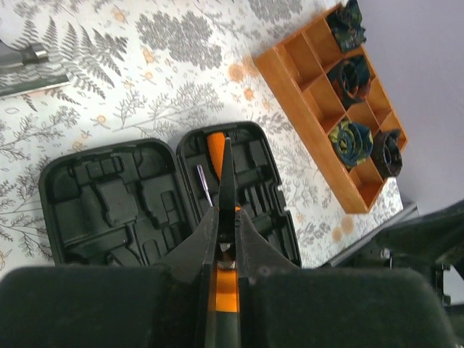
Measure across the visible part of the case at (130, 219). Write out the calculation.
Physical size ≈ 29.4 cm
Opposite edges: (49, 235), (280, 191)
Size in the image = √((280 - 49)² + (235 - 191)²) = 235 px
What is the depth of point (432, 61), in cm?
62.5
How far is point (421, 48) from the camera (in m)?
0.63
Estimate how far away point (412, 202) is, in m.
0.74
